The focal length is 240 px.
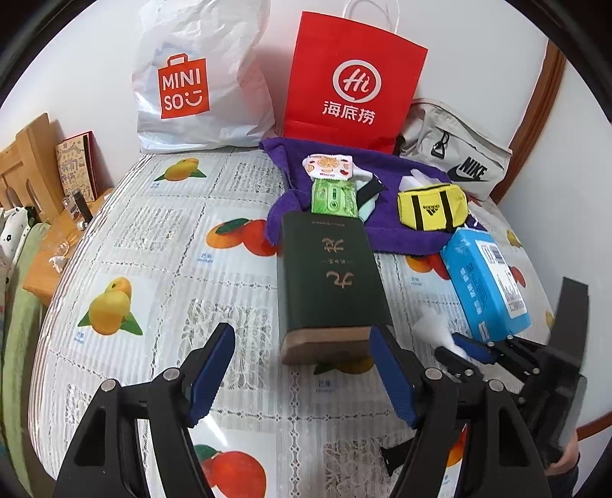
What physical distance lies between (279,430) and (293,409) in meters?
0.021

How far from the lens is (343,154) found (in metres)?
0.373

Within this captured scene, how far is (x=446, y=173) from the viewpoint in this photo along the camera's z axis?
406mm

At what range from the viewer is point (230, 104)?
0.902 feet

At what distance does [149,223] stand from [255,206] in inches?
5.46

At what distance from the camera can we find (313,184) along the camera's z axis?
281mm

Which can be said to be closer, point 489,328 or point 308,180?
point 489,328

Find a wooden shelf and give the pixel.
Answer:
(49,238)

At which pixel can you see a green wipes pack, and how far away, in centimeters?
(334,197), 26.4 centimeters

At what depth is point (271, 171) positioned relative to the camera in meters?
0.343

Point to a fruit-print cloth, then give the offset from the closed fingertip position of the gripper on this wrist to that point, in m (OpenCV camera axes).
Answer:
(152,268), offset (-0.156, -0.033, 0.080)

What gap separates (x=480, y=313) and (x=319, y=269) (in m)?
0.215

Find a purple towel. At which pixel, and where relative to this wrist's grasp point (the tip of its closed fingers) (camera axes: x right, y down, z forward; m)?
[383,229], offset (0.091, -0.076, 0.120)

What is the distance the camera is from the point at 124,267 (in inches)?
7.98

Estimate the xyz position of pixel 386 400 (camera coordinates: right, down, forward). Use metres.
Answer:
(0.076, 0.121, 0.177)

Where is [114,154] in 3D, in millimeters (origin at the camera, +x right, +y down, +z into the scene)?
(-531, -315, 446)

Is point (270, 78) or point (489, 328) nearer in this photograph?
point (489, 328)

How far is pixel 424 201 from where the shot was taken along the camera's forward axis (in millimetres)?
311

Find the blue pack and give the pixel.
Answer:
(486, 284)

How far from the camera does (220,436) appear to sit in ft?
0.448

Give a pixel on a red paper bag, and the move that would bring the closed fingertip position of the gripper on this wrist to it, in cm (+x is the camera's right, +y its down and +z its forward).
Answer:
(354,80), offset (9.0, -35.1, 17.1)

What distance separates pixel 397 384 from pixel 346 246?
129 millimetres

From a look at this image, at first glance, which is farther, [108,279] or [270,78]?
[270,78]
